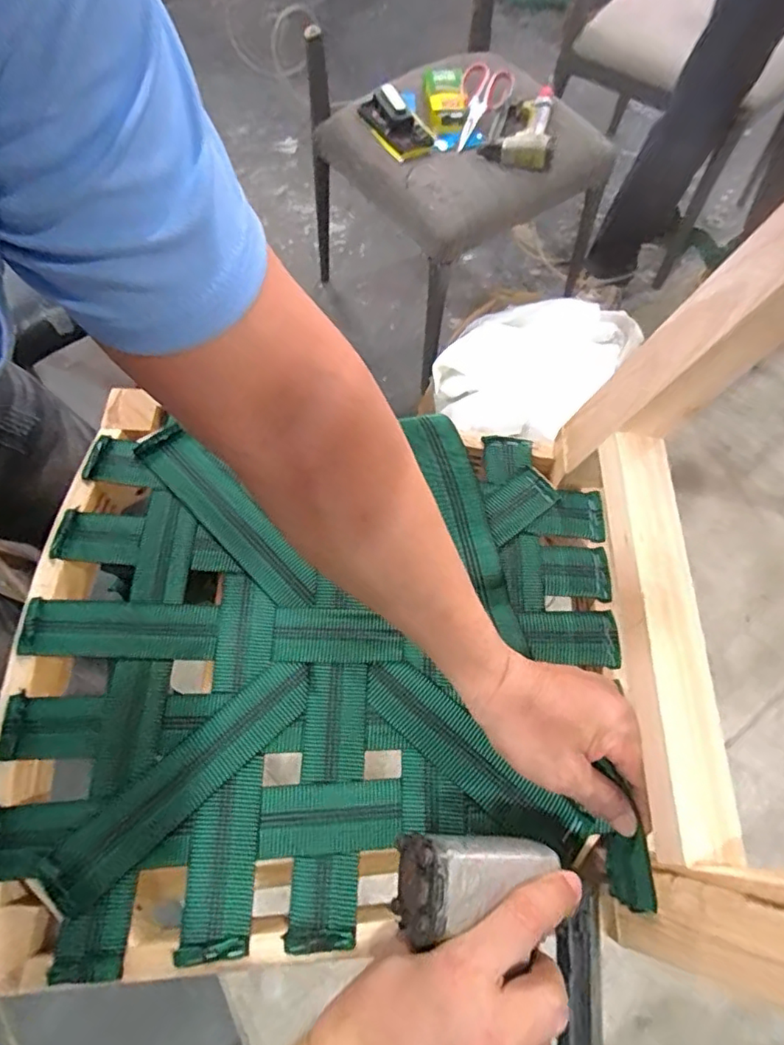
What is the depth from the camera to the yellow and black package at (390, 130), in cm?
112.0
